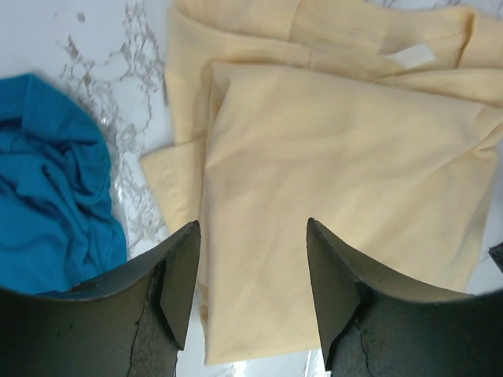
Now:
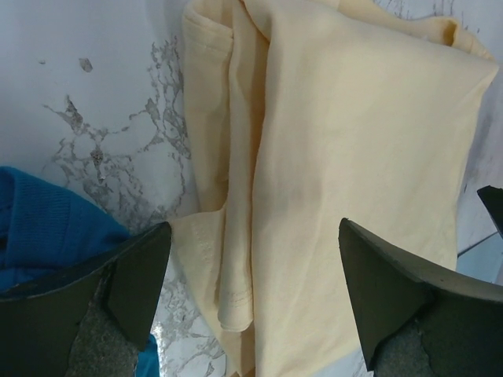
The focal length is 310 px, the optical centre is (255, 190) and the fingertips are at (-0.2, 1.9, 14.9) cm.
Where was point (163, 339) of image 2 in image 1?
[132, 234]
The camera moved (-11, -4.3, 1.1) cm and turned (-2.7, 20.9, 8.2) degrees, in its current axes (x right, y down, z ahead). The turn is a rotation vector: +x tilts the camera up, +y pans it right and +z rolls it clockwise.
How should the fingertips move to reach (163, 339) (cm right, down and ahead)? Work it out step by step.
In image 1: (132, 234)
Lens distortion: small
Without the rotation = (132, 234) rotated by (2.7, -20.9, -8.2) degrees = (-18, 259)
Disparity in x = -18 - 163 = -181 px
Pixels from centre = -18 - 255 = -273 px
Depth = (focal length * move right - pixels from centre * move ahead) / disparity = (310 * (-11) - (-273) * 1.1) / (-181) = (-3410 - (-300.3)) / (-181) = -3109.7 / (-181) = 17.2 cm
Right of the camera ≈ -5.2 cm
Down from the camera ≈ 8.4 cm
From the fingertips = (right, down, depth) - fingertips = (-5.2, 8.4, 17.2) - (-0.2, 1.9, 14.9) = (-5.0, 6.5, 2.3) cm
Is that point where the fingertips would close? no
